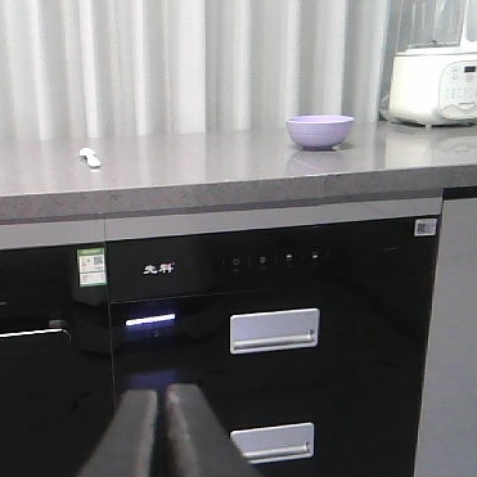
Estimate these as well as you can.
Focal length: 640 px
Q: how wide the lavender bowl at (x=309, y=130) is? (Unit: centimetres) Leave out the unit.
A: 6.4
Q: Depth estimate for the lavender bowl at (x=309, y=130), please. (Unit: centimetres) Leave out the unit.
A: 129.4
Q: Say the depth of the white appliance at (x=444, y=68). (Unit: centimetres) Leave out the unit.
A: 149.1
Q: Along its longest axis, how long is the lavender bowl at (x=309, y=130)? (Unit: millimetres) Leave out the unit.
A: 118
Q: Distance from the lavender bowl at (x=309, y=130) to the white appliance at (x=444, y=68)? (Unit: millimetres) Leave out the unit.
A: 449
